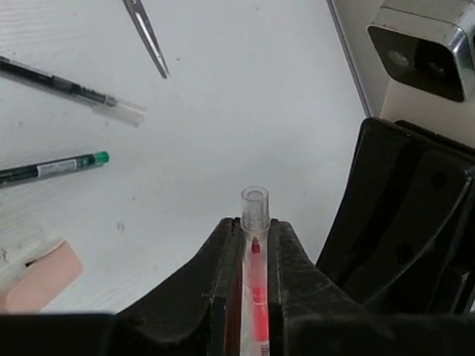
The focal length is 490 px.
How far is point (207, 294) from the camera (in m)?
0.087
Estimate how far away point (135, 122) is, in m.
0.408
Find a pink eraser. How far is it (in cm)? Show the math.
Pixel: (50, 273)
Edges: (24, 272), (50, 302)
Size in pixels = sqrt((50 - 24)**2 + (302 - 272)**2) = 40 px
Physical size ~ 2.4 cm
Distance from the camera = focal length * physical size / size in pixels = 490 * 2.4 / 40 = 29.4 cm
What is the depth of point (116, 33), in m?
0.409
